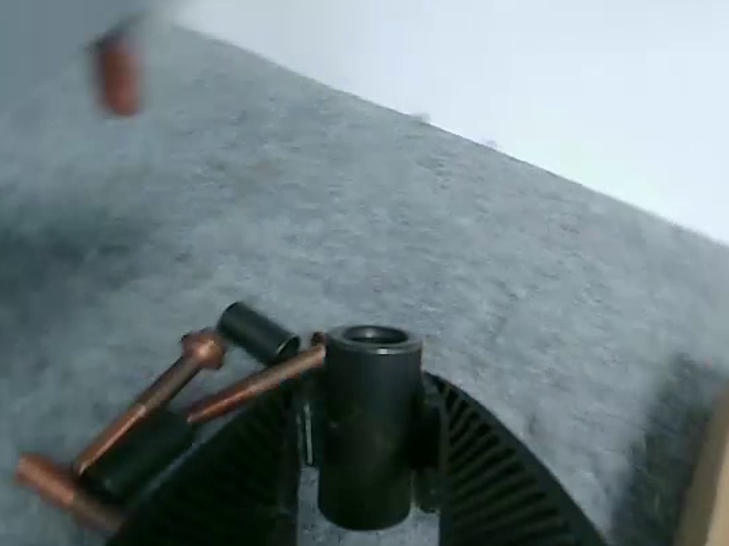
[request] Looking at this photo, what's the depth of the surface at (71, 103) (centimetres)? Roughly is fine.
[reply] 44 cm or so.
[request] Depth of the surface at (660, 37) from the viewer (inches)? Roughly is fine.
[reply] 15 in.
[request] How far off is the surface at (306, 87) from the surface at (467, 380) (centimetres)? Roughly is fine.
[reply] I get 33 cm.
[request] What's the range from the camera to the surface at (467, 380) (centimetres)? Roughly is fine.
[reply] About 28 cm from the camera.
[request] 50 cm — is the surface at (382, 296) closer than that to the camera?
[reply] yes
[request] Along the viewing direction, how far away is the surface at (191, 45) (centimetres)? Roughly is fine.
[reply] Roughly 56 cm from the viewpoint.
